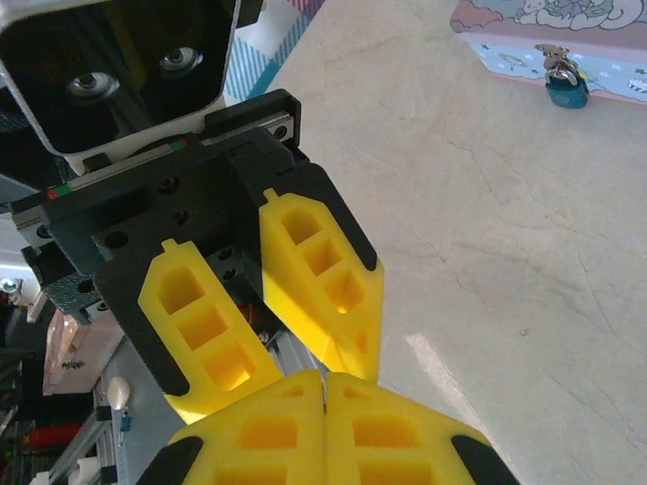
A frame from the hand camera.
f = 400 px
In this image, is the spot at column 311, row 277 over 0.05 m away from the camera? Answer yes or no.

Yes.

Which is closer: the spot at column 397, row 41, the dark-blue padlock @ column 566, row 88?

The dark-blue padlock @ column 566, row 88.

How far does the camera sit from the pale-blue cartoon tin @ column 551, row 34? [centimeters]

25.6 cm.

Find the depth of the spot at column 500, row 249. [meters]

0.322 m.

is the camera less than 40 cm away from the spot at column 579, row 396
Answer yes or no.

Yes.

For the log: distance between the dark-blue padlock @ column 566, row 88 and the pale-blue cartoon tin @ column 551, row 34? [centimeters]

5.0 cm.

